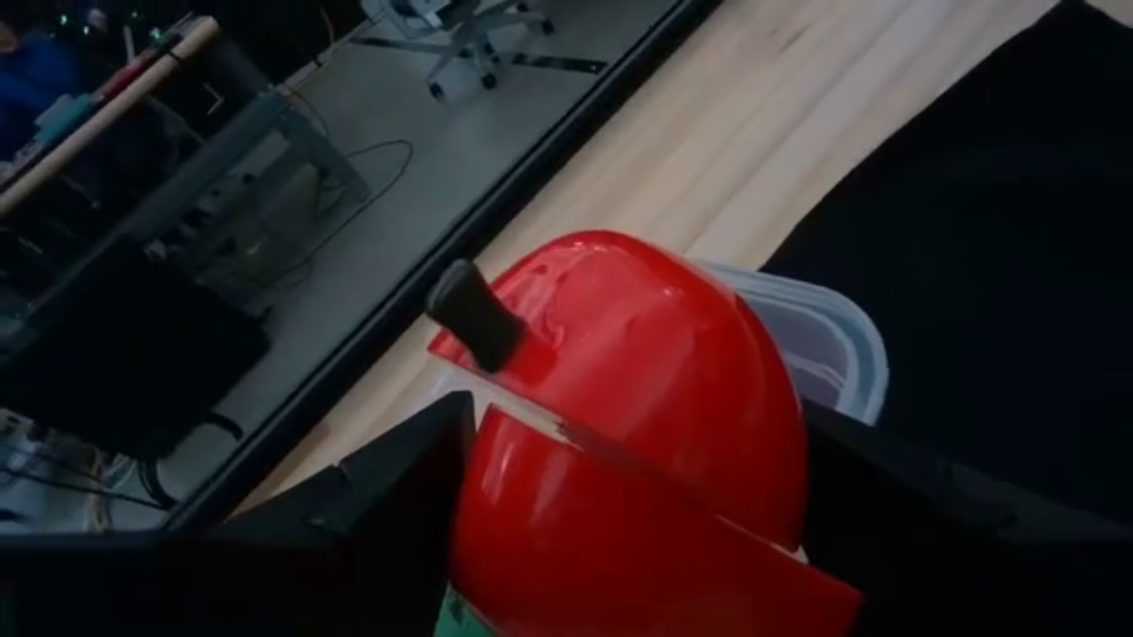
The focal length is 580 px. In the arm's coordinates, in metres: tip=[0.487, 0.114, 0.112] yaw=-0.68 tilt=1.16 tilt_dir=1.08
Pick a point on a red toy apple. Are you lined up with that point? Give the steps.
Red toy apple: at (620, 407)
Spot straight below the gripper: (623, 424)
Error right in the picture ≈ 0.010 m
Error up in the picture ≈ -0.020 m, ignoring height (the point only appears above the landing spot because of the viewpoint)
Picture right, in the arm's axes = (cos(yaw), sin(yaw)) = (cos(-0.68), sin(-0.68)) = (0.778, -0.629)
Picture up, in the arm's axes = (-sin(yaw), cos(yaw)) = (0.629, 0.778)
Move = error right × picture right + error up × picture up = 0.010 × (0.778, -0.629) + (-0.020) × (0.629, 0.778) = (-0.005, -0.022) m
Target = tip + move = (0.487, 0.114) + (-0.005, -0.022) = (0.482, 0.092) m
Length of the move = √((-0.005)² + (-0.022)²) = 0.023 m
Lined up (within 0.02 m)? 0.023 ≥ 0.02, so no
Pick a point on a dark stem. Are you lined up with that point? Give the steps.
Dark stem: at (475, 319)
Spot straight below the gripper: (623, 424)
Error right in the picture ≈ -0.007 m
Error up in the picture ≈ -0.007 m, ignoring height (the point only appears above the landing spot because of the viewpoint)
Picture right, in the arm's axes = (cos(yaw), sin(yaw)) = (cos(-0.68), sin(-0.68)) = (0.778, -0.629)
Picture up, in the arm's axes = (-sin(yaw), cos(yaw)) = (0.629, 0.778)
Move = error right × picture right + error up × picture up = -0.007 × (0.778, -0.629) + (-0.007) × (0.629, 0.778) = (-0.010, -0.001) m
Target = tip + move = (0.487, 0.114) + (-0.010, -0.001) = (0.477, 0.113) m
Length of the move = √((-0.010)² + (-0.001)²) = 0.010 m
Lined up (within 0.02 m)? 0.010 < 0.02, so yes
